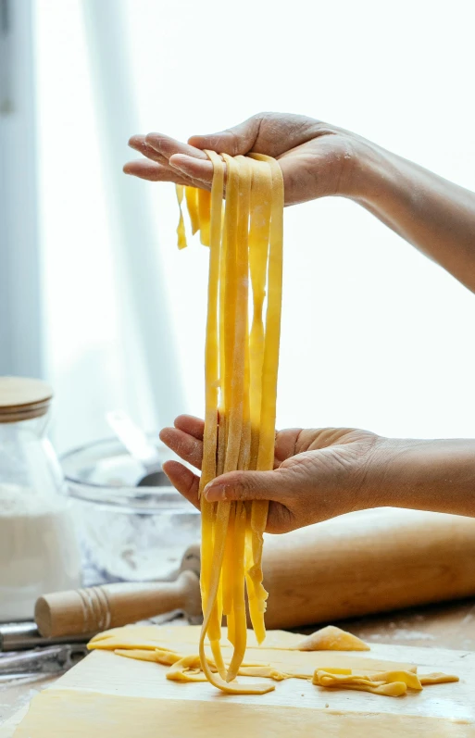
the rolling pin handle len (inches) = 4.7
the rolling pin handle grip opening (inches) = 1.2
the rolling pin handle z distance from camera (inches) = 38.9
